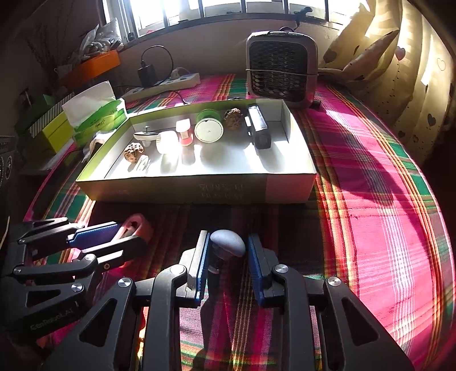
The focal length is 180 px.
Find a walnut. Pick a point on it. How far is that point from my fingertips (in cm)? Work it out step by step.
Where the fingertips would meet: at (227, 240), depth ≈ 12.9 cm
Walnut: at (233, 115), depth ≈ 20.3 cm
Forward = object depth - fingertip depth = 20.3 - 12.9 = 7.4 cm
Right of the fingertips ≈ 0.7 cm
Down from the fingertips ≈ -13.1 cm
Straight-line distance = √(forward² + right² + down²) = √(7.4² + 0.7² + (-13.1)²) = 15.1 cm
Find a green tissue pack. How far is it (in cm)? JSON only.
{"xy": [98, 114], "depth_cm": 28.0}
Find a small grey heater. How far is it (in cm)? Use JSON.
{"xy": [282, 66], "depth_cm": 20.4}
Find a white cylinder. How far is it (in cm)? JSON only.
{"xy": [167, 142], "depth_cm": 19.1}
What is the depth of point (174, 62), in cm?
48.3
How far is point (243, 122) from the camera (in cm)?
22.6
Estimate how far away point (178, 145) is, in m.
0.215
